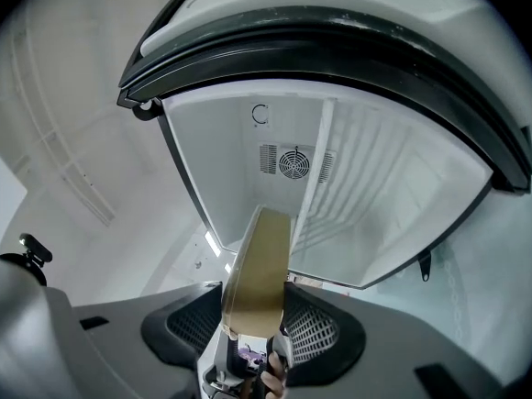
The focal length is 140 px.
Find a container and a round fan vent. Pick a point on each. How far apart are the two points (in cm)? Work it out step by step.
Container: pixel (259, 268), depth: about 11.0 cm
Round fan vent: pixel (293, 163), depth: about 33.6 cm
Gap across the image: about 20.1 cm
Depth gap = 33.6 - 11.0 = 22.6 cm
Distance = sqrt(gap across the image^2 + depth gap^2) = sqrt(20.1^2 + 22.6^2) = 30.2 cm
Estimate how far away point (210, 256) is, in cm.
335.8
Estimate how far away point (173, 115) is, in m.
0.144
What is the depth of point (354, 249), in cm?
35.5
